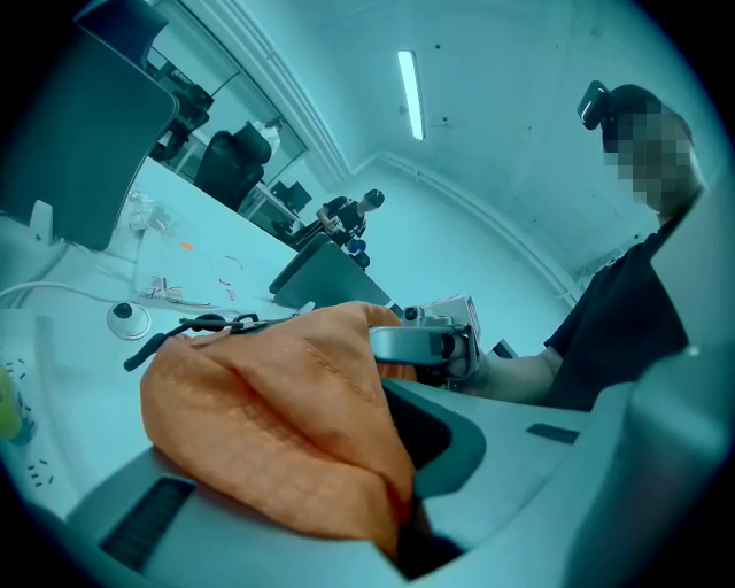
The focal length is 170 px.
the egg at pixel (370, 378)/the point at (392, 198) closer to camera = No egg visible
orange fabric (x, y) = (276, 414)
